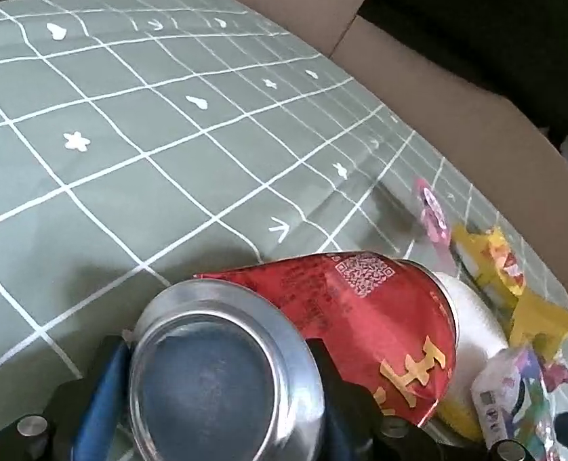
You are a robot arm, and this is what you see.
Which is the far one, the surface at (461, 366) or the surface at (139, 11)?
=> the surface at (139, 11)
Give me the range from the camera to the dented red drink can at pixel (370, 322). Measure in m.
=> 0.127 meters
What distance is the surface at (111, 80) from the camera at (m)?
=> 0.215 meters
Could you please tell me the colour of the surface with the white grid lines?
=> Greyish green
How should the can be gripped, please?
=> Gently around its sides, without crushing it
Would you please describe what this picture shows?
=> A close-up view shows a red can with a silver end lying on a grey-green surface patterned with white grid lines and small shapes, with some colourful crumpled wrappers to the right.
